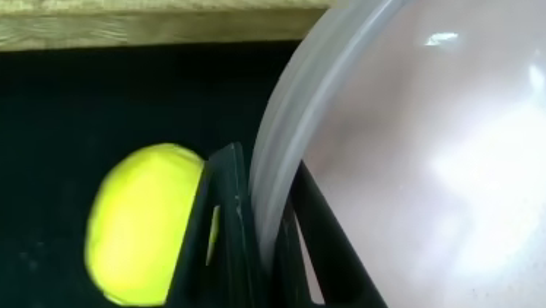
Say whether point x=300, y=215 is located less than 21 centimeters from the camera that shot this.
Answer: yep
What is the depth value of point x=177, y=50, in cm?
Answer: 25.9 centimeters
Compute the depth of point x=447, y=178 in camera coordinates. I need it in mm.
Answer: 157 millimeters
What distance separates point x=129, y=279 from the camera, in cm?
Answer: 19.9 centimeters
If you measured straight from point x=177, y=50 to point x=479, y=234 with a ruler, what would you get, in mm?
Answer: 175 millimeters
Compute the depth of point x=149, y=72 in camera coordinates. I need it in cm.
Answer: 25.4 centimeters
